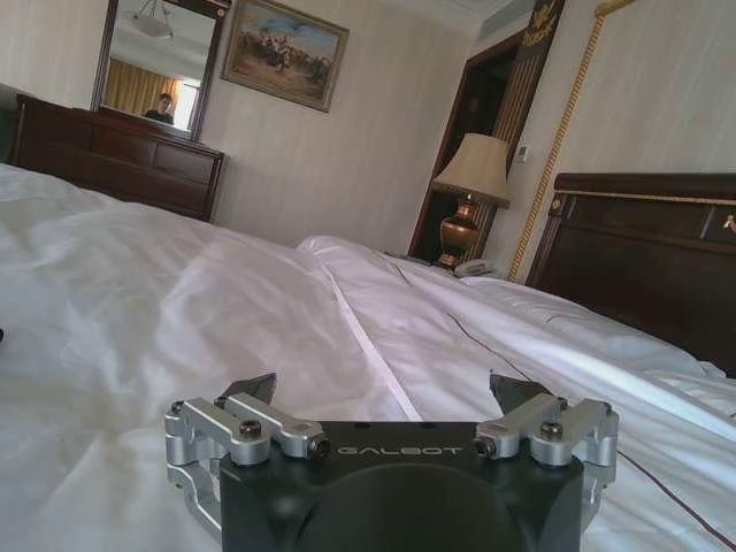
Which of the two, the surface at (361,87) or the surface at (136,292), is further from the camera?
the surface at (361,87)
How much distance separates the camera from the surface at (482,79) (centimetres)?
approximately 344 centimeters
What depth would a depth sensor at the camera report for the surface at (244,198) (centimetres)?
approximately 343 centimeters
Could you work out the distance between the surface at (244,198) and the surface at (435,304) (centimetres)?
approximately 283 centimeters
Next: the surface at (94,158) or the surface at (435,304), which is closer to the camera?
the surface at (435,304)
